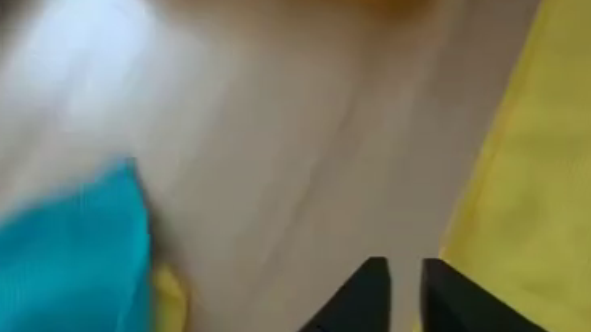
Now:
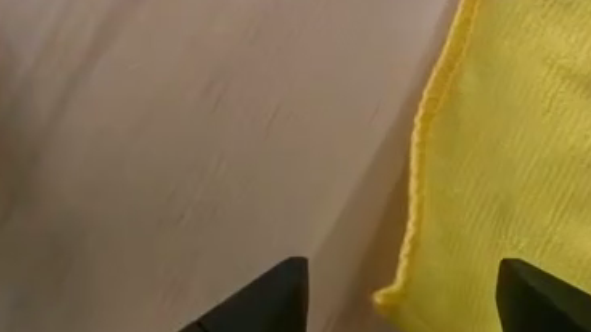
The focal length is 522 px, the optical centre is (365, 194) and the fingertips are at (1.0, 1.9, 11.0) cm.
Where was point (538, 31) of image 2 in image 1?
[500, 258]
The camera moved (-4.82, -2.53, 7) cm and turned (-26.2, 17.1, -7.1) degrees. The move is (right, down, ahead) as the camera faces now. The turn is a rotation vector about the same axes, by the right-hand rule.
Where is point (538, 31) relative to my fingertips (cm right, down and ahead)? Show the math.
In image 1: (500, 258)
Lens distortion: small
Without the rotation = (500, 258) rotated by (26.2, -17.1, 7.1) degrees = (348, 20)
Parallax in x = 348 - 538 = -190 px
Pixels from centre = 348 - 365 = -17 px
Depth = (focal length * move right - pixels from centre * move ahead) / parallax = (522 * (-4.82) - (-17) * 7) / (-190) = (-2516.04 - (-119)) / (-190) = -2397.04 / (-190) = 12.6 cm
Right of the camera = (x - centre x) * depth / focal length = (538 - 365) * 12.6 / 522 = 4.2 cm
Down from the camera = (y - centre y) * depth / focal length = (31 - 194) * 12.6 / 522 = -3.9 cm
Offset = (right, down, depth) - fingertips = (4.2, -3.9, 12.6) - (1.0, 1.9, 11.0) = (3.2, -5.8, 1.6) cm
Between the fingers? no
